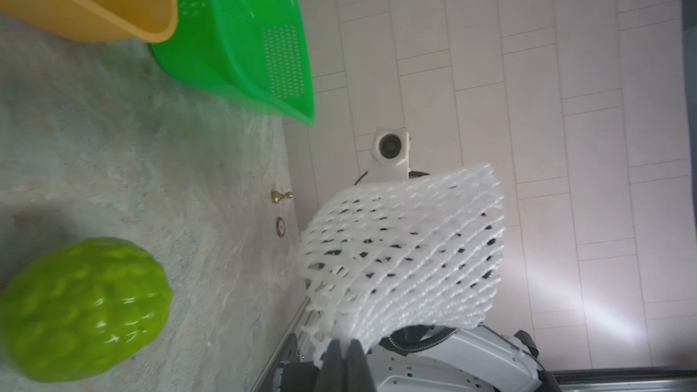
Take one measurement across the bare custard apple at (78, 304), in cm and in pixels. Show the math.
Actual size ≈ 6.6 cm
Edges: (53, 252), (109, 369)
Apparent size = √((109 − 53)² + (369 − 252)²) = 130 px
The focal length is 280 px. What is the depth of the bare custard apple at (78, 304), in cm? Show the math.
Distance from the camera = focal length × actual size ÷ apparent size = 280 × 6.6 ÷ 130 = 14.2 cm
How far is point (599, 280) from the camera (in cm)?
65.0
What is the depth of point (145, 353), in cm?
23.4
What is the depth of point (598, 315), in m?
0.656
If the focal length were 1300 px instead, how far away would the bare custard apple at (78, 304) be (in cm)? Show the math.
Distance from the camera = focal length × actual size ÷ apparent size = 1300 × 6.6 ÷ 130 = 66.0 cm
